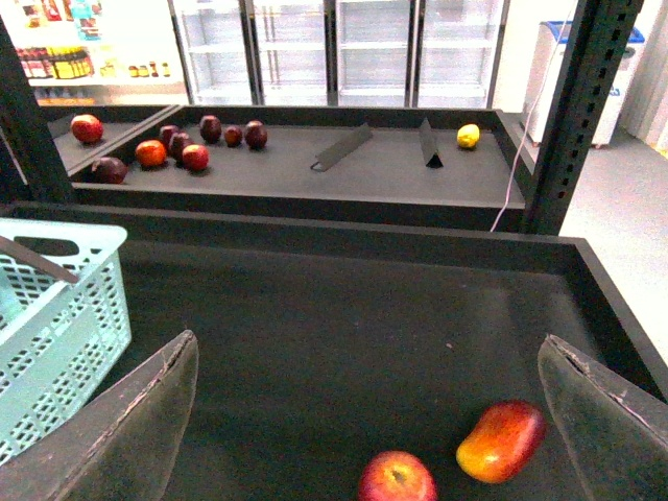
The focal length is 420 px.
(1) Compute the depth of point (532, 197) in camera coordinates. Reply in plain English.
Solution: From where the picture was taken, point (532, 197) is about 78.8 cm away.
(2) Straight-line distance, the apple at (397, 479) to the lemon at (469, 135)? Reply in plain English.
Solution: Measured point to point, the apple at (397, 479) and the lemon at (469, 135) are 113.2 cm apart.
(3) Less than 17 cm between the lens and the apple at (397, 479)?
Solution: No
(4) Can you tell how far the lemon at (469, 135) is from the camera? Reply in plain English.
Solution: Relative to the camera, the lemon at (469, 135) sits at a depth of 129.6 cm.
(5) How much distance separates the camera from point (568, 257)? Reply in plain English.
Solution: Point (568, 257) lies at roughly 75.9 cm from the camera.
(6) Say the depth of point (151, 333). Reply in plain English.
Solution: Point (151, 333) appears at a camera distance of 66.1 cm.
